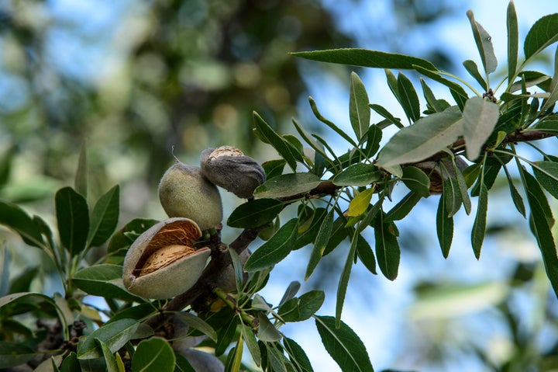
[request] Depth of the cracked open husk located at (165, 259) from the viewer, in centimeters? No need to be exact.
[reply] 40
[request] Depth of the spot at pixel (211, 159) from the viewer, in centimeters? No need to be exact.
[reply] 42
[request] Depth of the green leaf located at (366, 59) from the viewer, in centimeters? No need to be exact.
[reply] 40
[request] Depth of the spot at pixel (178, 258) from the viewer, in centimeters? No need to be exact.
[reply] 40
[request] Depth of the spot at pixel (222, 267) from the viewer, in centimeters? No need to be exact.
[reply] 42
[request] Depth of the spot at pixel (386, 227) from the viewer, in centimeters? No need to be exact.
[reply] 43
